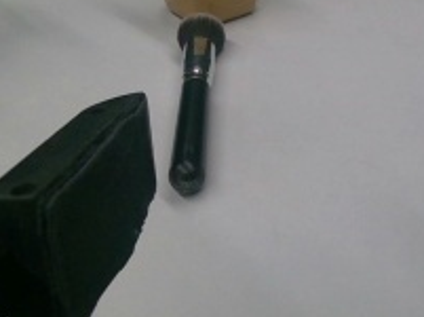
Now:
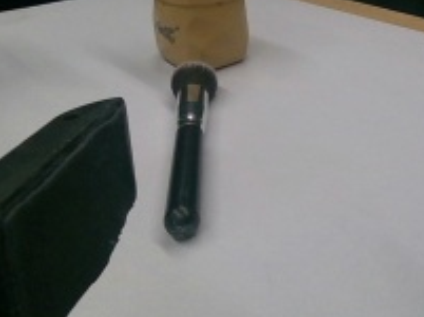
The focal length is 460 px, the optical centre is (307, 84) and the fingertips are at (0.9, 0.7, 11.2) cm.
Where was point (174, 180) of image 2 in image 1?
[179, 135]
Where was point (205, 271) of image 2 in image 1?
[212, 226]
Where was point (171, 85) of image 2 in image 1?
[178, 38]
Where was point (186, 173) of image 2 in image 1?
[191, 128]
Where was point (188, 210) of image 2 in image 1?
[193, 165]
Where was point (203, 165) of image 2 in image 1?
[209, 120]
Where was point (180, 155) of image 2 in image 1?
[185, 110]
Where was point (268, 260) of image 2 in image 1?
[275, 216]
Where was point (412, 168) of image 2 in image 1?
[423, 123]
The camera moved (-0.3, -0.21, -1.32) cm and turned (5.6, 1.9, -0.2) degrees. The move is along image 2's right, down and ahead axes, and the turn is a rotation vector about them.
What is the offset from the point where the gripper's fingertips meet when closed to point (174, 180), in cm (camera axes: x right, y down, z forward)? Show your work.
Match in image 1: (179, 135)
Lens distortion: small
With the camera's turn undone = (179, 135) rotated by (-5.6, -1.9, 0.2) degrees = (160, 181)
Shift in x = 160 - 174 = -14 px
Pixels from centre = 160 - 307 = -147 px
Depth = (focal length * move right - pixels from centre * move ahead) / shift = (460 * (-0.3) - (-147) * (-1.32)) / (-14) = (-138 - 194.04) / (-14) = -332.04 / (-14) = 23.7 cm
Right of the camera = (x - centre x) * depth / focal length = (174 - 307) * 23.7 / 460 = -6.9 cm
Down from the camera = (y - centre y) * depth / focal length = (180 - 84) * 23.7 / 460 = 4.9 cm
From the fingertips = (right, down, depth) - fingertips = (-6.9, 4.9, 23.7) - (0.9, 0.7, 11.2) = (-7.8, 4.2, 12.5) cm
Is that point where the fingertips would close? no
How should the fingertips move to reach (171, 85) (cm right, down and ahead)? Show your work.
Match in image 1: (178, 38)
Lens distortion: small
With the camera's turn undone = (178, 38) rotated by (-5.6, -1.9, 0.2) degrees = (162, 82)
Shift in x = 162 - 171 = -9 px, too small to triangulate
Depth ~ 32.7 cm
Right of the camera = (x - centre x) * depth / focal length = (171 - 307) * 32.7 / 460 = -9.7 cm
Down from the camera = (y - centre y) * depth / focal length = (85 - 84) * 32.7 / 460 = 0.1 cm
From the fingertips = (right, down, depth) - fingertips = (-9.7, 0.1, 32.7) - (0.9, 0.7, 11.2) = (-10.6, -0.6, 21.5) cm
Is that point where the fingertips would close? no
